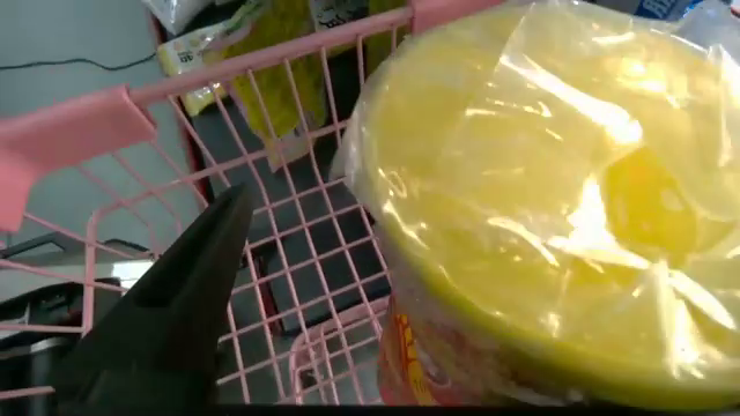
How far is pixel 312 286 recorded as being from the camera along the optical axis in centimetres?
36.8

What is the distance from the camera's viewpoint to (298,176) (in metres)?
0.438

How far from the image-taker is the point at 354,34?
0.192 metres

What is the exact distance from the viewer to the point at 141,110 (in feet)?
0.597

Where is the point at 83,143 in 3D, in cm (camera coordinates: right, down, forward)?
(-13.6, -3.1, 18.1)

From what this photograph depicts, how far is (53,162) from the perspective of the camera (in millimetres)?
183

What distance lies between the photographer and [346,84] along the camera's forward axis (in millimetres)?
459

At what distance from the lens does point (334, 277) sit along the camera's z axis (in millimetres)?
371

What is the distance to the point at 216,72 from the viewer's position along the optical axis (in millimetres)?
183

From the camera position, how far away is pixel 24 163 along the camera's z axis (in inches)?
6.98
